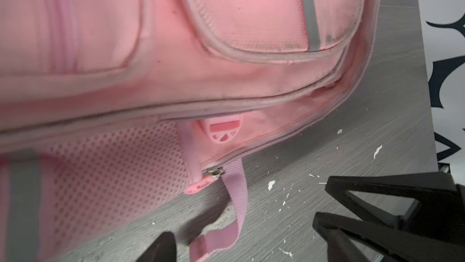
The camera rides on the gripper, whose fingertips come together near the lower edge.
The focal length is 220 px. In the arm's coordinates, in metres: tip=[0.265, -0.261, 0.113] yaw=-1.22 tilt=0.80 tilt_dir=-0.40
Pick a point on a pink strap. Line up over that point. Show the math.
Pink strap: pixel (218, 240)
Spot straight below the gripper: (174, 199)
Offset right in the image ≈ 0.030 m
Offset up in the image ≈ -0.031 m
Image right, in the arm's axes = (cos(yaw), sin(yaw)) = (cos(-1.22), sin(-1.22)) = (0.344, -0.939)
Image up, in the arm's axes = (-sin(yaw), cos(yaw)) = (0.939, 0.344)
Move = offset right * image right + offset up * image up = 0.030 * (0.344, -0.939) + (-0.031) * (0.939, 0.344) = (-0.019, -0.039) m
Target = tip + move = (0.265, -0.261) + (-0.019, -0.039) = (0.246, -0.300) m
Length of the move = sqrt((-0.019)^2 + (-0.039)^2) = 0.043 m
Lined up to begin with (within 0.02 m)? 0.043 >= 0.02, so no
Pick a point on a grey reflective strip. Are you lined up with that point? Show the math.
Grey reflective strip: pixel (24, 167)
Spot straight below the gripper: (174, 199)
Offset right in the image ≈ -0.081 m
Offset up in the image ≈ 0.032 m
Image right, in the arm's axes = (cos(yaw), sin(yaw)) = (cos(-1.22), sin(-1.22)) = (0.344, -0.939)
Image up, in the arm's axes = (-sin(yaw), cos(yaw)) = (0.939, 0.344)
Move = offset right * image right + offset up * image up = -0.081 * (0.344, -0.939) + 0.032 * (0.939, 0.344) = (0.002, 0.087) m
Target = tip + move = (0.265, -0.261) + (0.002, 0.087) = (0.267, -0.174) m
Length of the move = sqrt(0.002^2 + 0.087^2) = 0.087 m
Lined up (within 0.02 m)? 0.087 >= 0.02, so no
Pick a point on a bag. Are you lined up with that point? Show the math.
Bag: pixel (129, 58)
Spot straight below the gripper: (174, 199)
Offset right in the image ≈ -0.044 m
Offset up in the image ≈ 0.078 m
Image right, in the arm's axes = (cos(yaw), sin(yaw)) = (cos(-1.22), sin(-1.22)) = (0.344, -0.939)
Image up, in the arm's axes = (-sin(yaw), cos(yaw)) = (0.939, 0.344)
Move = offset right * image right + offset up * image up = -0.044 * (0.344, -0.939) + 0.078 * (0.939, 0.344) = (0.058, 0.068) m
Target = tip + move = (0.265, -0.261) + (0.058, 0.068) = (0.323, -0.193) m
Length of the move = sqrt(0.058^2 + 0.068^2) = 0.089 m
Lined up (within 0.02 m)? 0.089 >= 0.02, so no
